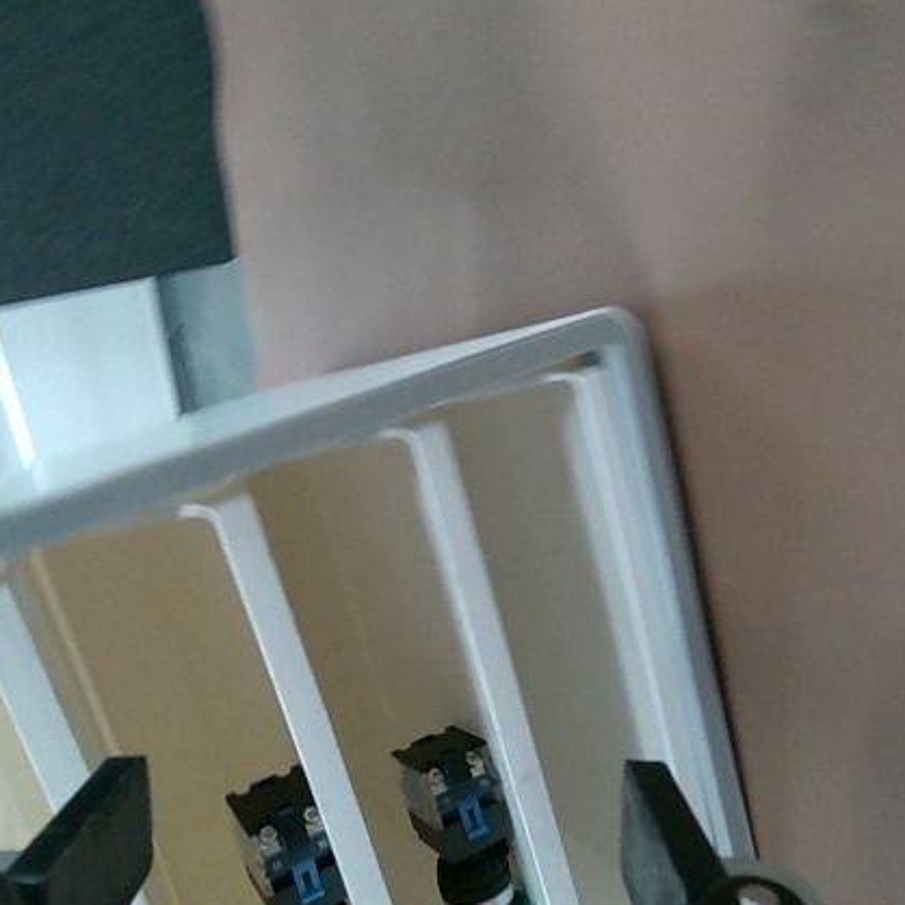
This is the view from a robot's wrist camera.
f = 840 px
Does the TCP fall short of the red button at column 304, row 895 after 19 centimetres along its heading? Answer yes or no.
No.
Would the gripper have to move left or right to meet the red button at column 304, row 895? Answer in a sentence.
Relative to the end effector, the red button at column 304, row 895 falls on the left.
